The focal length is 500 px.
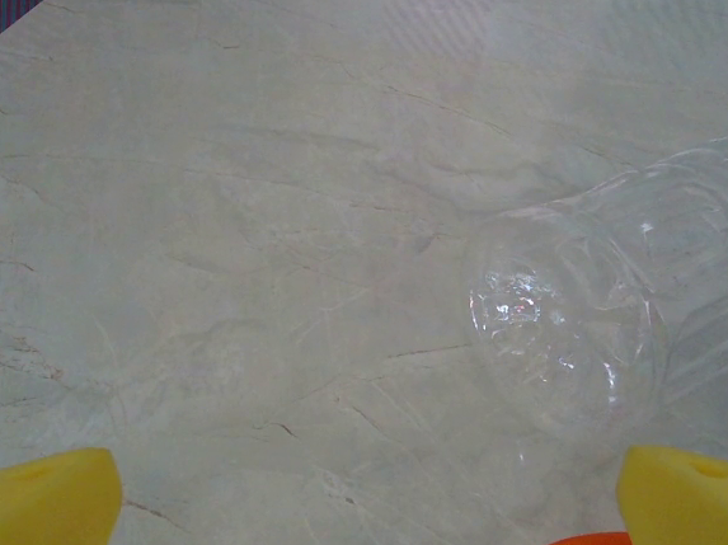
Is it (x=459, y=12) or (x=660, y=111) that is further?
(x=459, y=12)

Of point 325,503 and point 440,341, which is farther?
point 440,341

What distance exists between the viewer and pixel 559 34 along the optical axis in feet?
1.00

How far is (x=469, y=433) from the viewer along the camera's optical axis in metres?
0.15

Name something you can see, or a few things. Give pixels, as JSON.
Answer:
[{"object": "clear bottle", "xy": [574, 323]}]

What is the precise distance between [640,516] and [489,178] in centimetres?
16.0

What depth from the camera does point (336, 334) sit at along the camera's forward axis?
0.17m

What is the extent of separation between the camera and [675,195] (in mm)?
218

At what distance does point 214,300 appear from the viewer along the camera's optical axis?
17.7cm

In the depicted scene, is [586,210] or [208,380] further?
[586,210]

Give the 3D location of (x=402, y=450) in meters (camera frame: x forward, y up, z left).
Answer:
(0.145, -0.052, -0.011)

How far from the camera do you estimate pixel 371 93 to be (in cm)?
26.0

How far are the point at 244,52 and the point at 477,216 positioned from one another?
0.17m

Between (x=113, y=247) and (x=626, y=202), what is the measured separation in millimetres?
212

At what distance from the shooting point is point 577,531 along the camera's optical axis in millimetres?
133

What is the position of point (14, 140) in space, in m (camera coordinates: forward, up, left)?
(0.228, 0.061, 0.160)

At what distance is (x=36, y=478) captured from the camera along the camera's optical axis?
75 mm

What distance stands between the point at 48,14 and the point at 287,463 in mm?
314
